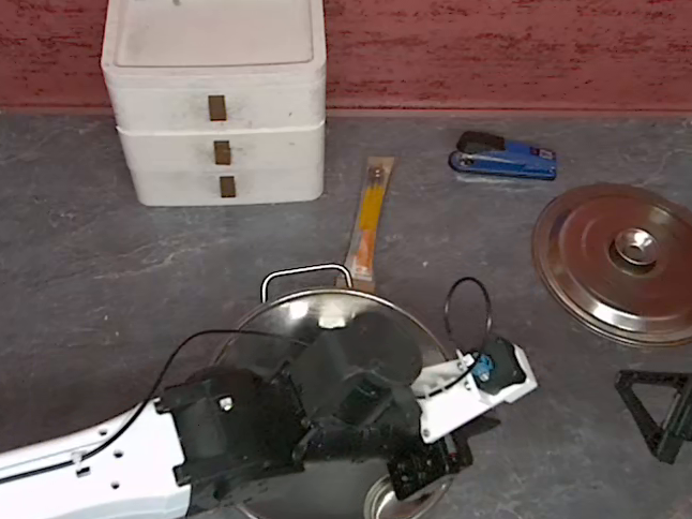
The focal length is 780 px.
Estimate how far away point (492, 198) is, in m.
1.133
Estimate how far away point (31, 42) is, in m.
1.167
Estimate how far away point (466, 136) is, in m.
1.137
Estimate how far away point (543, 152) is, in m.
1.134
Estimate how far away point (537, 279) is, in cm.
104.3
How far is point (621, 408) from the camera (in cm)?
93.3
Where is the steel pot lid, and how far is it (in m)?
(634, 265), 1.038 m
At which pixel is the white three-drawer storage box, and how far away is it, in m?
(214, 70), 0.931 m
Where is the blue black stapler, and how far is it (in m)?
(481, 152), 1.186 m
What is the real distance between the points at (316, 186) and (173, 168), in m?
0.202
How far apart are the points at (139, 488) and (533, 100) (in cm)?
97.7
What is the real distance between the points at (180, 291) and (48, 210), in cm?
24.5
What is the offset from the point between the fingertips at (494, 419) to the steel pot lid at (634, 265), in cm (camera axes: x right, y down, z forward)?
27.6, -9.1, 38.4
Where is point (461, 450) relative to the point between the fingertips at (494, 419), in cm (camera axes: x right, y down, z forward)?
-4.4, -0.3, -8.4
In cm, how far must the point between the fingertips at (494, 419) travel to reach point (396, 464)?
10.4
